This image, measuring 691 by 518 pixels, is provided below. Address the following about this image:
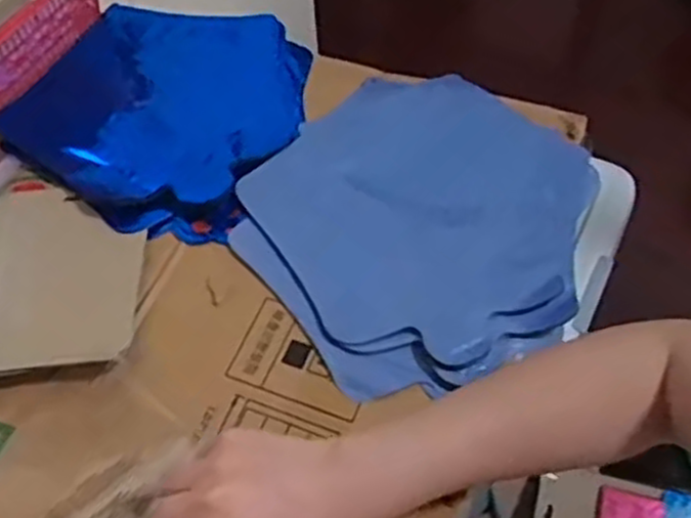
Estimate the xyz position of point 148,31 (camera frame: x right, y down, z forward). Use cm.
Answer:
(-17.4, -20.2, 72.2)

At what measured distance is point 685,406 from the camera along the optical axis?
0.43 metres

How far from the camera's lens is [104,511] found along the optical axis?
1.568 ft

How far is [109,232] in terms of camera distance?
59.7cm

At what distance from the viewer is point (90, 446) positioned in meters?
0.50

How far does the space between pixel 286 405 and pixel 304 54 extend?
1.098 feet

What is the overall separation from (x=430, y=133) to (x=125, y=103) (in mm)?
251

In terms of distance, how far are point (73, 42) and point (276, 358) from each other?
0.37 metres

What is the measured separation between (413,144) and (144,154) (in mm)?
208

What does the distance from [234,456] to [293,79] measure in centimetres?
36.9

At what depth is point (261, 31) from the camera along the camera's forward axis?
2.362 feet

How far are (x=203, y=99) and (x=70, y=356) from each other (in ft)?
0.81

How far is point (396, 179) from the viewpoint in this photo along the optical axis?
0.62 meters

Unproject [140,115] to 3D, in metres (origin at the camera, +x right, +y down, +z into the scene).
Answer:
(-0.167, -0.117, 0.663)

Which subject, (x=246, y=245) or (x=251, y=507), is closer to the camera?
(x=251, y=507)

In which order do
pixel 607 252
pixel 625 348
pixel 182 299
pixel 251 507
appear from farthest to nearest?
pixel 607 252 > pixel 182 299 > pixel 625 348 > pixel 251 507

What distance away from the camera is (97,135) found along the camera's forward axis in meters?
0.65

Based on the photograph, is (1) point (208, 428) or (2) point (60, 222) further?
(2) point (60, 222)

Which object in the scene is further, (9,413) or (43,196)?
(43,196)

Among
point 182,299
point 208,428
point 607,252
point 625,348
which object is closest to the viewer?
point 625,348

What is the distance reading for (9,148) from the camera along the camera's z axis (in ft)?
2.12

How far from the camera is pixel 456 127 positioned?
63.6 cm

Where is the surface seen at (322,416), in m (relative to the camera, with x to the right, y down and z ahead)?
(-0.014, 0.100, 0.519)
